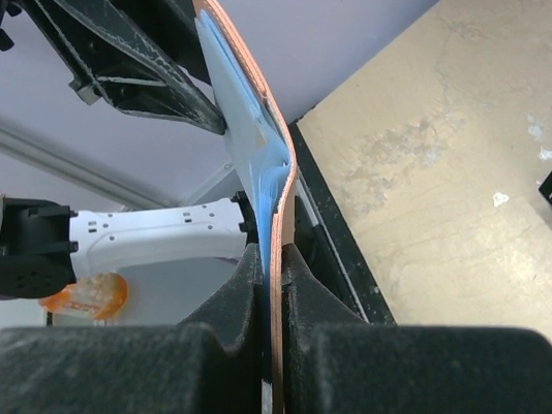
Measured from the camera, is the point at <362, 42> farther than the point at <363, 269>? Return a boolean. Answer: true
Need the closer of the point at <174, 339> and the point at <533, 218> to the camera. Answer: the point at <174, 339>
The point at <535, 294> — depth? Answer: 41.4cm
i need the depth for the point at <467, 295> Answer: 45.5cm
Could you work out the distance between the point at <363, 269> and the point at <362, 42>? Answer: 39.6cm
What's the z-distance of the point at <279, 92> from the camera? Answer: 73.6cm
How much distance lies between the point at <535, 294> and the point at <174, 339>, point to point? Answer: 47.6cm
